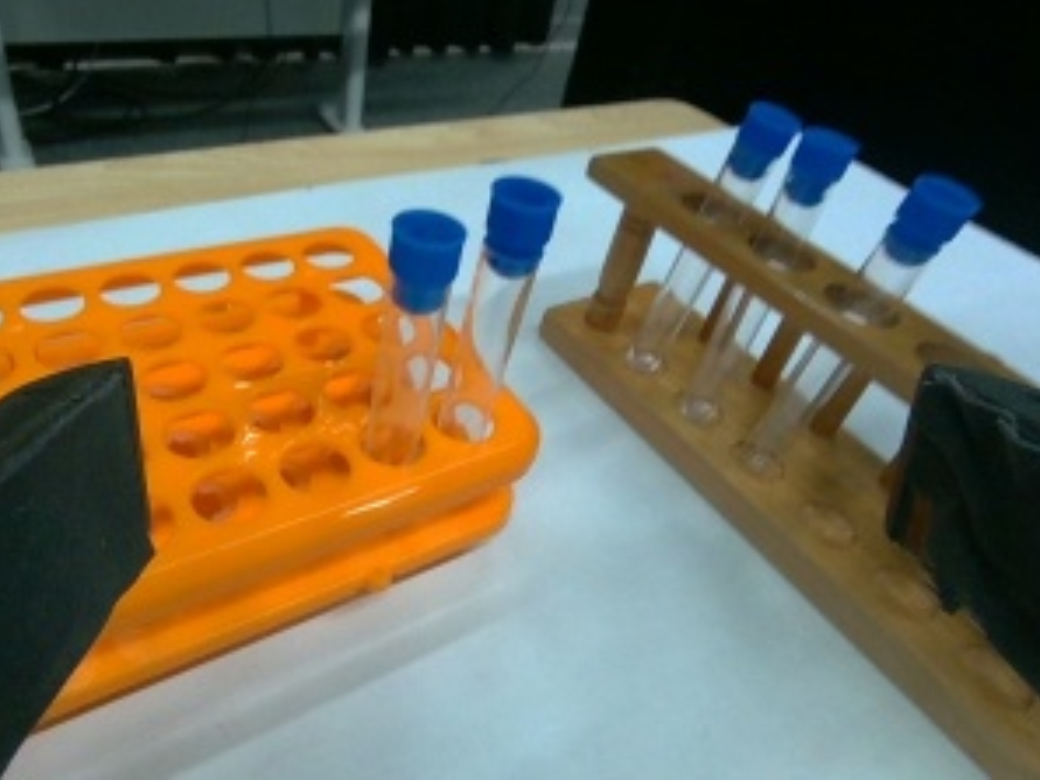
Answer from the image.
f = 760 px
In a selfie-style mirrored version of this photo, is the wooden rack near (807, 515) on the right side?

no

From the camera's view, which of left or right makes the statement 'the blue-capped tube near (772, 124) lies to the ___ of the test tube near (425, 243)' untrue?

left

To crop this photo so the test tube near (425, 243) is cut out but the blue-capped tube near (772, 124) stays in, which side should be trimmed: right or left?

left

